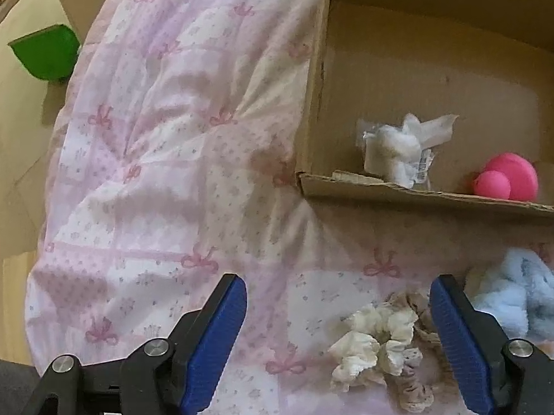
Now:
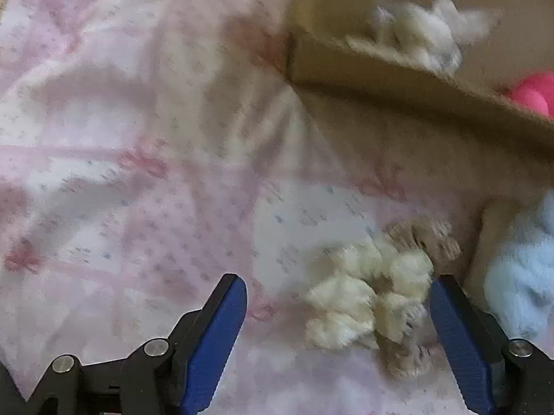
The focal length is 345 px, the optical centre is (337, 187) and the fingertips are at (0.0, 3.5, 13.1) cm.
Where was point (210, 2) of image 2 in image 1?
[237, 139]
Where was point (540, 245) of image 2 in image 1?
[505, 291]
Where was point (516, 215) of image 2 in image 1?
[486, 272]
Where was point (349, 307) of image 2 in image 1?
[357, 351]
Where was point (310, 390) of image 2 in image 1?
out of view
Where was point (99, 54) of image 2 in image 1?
[158, 181]
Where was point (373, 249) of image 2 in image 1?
[375, 312]
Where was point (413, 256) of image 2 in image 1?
[403, 312]
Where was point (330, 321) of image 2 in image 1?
[345, 362]
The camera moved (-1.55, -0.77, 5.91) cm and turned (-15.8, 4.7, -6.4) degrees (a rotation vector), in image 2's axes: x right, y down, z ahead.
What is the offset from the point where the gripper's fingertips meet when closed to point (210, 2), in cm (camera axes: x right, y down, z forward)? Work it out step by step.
Same point in image 1: (237, 139)
Lens distortion: too large to triangulate
Estimated depth ≈ 16.0 cm
Right of the camera ≈ -7.0 cm
Down from the camera ≈ -10.2 cm
Offset = (right, down, depth) - fingertips = (-7.0, -10.2, 16.0) - (0.0, 3.5, 13.1) = (-7.0, -13.7, 2.9) cm
Is that point where the fingertips would close? no
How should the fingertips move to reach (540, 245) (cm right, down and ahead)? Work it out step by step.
Same point in image 1: (505, 291)
Lens distortion: too large to triangulate
Estimated depth ≈ 13.7 cm
Right of the camera ≈ 9.3 cm
Down from the camera ≈ 2.7 cm
Offset = (right, down, depth) - fingertips = (9.3, 2.7, 13.7) - (0.0, 3.5, 13.1) = (9.3, -0.8, 0.6) cm
Is that point where the fingertips would close? no
